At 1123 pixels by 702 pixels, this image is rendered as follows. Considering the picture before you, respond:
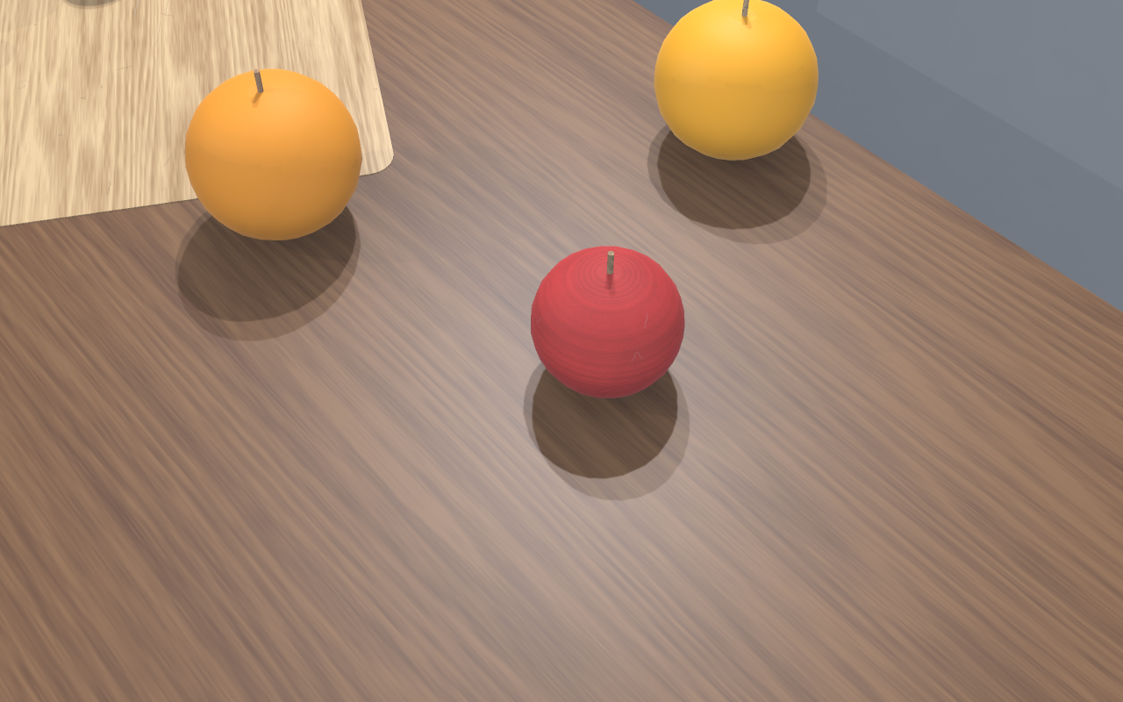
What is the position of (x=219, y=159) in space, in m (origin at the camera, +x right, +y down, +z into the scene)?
(-0.143, -0.080, 0.520)

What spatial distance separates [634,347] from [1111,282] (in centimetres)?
60.8

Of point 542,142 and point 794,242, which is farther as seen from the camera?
point 542,142

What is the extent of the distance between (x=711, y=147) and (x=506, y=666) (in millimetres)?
268

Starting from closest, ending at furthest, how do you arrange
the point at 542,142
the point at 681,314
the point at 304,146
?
the point at 681,314 < the point at 304,146 < the point at 542,142

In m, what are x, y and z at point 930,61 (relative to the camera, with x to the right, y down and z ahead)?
(0.286, -0.224, 0.967)

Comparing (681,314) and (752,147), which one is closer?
(681,314)

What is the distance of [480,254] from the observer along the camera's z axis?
22.26 inches

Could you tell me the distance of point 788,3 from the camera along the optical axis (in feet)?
3.452

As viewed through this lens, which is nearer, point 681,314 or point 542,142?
point 681,314

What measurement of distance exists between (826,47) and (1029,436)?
0.617 metres

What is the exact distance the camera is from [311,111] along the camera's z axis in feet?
1.733

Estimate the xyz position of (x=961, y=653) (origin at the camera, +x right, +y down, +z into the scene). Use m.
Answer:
(0.140, 0.106, 0.438)

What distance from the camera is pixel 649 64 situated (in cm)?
66.0

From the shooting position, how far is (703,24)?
0.568m

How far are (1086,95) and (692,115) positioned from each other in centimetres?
43.8

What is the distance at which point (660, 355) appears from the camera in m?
0.481

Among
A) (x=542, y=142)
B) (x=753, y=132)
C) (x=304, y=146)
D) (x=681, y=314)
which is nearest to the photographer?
(x=681, y=314)

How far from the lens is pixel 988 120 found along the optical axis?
0.952m

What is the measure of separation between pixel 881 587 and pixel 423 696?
0.169 m

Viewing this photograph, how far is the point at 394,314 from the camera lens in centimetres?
54.1

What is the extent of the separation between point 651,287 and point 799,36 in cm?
16.8

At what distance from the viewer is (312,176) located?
527mm
